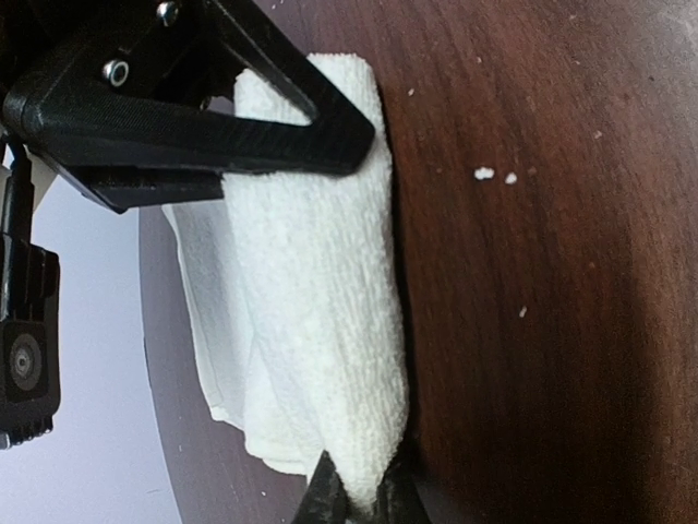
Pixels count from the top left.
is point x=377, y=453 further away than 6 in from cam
no
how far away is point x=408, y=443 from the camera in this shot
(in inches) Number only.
3.8
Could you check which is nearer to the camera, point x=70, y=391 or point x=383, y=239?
point x=383, y=239
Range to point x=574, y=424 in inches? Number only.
2.4
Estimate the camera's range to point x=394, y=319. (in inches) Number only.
3.4
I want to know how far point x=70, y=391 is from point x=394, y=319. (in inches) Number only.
22.6
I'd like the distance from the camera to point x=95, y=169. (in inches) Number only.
3.5
